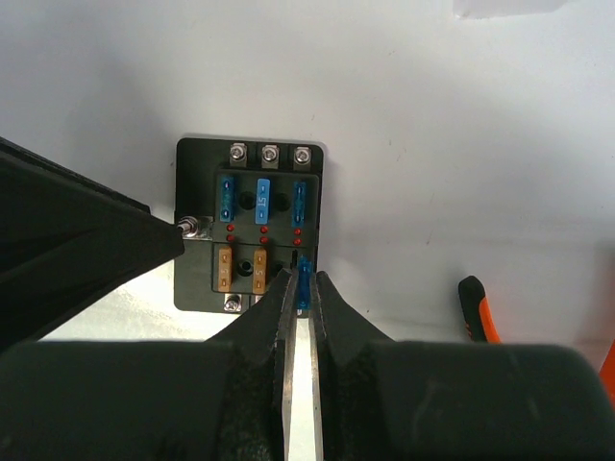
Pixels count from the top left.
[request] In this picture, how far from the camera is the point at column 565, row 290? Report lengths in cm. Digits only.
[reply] 19.1
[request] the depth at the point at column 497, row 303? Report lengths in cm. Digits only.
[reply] 19.2
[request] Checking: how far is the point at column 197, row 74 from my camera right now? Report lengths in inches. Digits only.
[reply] 7.0
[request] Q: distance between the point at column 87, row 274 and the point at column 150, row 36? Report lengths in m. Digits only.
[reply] 0.116
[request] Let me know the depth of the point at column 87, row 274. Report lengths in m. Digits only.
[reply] 0.133
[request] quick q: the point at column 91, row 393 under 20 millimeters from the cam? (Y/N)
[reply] N
